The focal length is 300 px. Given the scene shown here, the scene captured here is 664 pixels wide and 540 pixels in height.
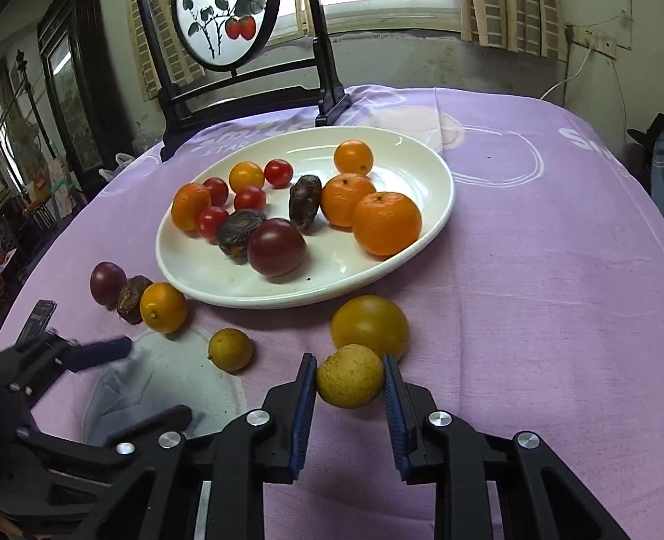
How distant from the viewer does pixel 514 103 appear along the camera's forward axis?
37.8 cm

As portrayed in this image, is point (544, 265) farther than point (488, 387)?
Yes

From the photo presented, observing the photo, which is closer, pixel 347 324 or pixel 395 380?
pixel 395 380

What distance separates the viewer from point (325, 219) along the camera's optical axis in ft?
0.79

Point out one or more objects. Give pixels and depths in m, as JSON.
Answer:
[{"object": "orange", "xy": [369, 327], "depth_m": 0.138}, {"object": "tabletop", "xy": [564, 296], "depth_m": 0.150}, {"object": "small yellow fruit", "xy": [350, 382], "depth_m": 0.102}]

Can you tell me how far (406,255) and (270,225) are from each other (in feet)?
0.28

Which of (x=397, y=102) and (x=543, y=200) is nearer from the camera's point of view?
(x=543, y=200)

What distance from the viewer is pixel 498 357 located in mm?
138

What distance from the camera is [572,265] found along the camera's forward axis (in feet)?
0.53

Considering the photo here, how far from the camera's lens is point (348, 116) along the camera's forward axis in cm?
42.4

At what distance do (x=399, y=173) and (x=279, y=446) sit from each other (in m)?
0.25

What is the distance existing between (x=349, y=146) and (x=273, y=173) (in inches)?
3.04

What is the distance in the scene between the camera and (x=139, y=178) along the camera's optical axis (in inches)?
17.78

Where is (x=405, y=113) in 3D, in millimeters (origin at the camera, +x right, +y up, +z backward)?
(103, 229, -379)

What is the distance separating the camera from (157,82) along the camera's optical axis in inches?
32.57

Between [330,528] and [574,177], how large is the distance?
0.37 m

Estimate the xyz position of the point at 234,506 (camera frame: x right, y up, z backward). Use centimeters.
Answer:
(-2.1, -4.7, -4.3)

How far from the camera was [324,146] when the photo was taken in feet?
1.04
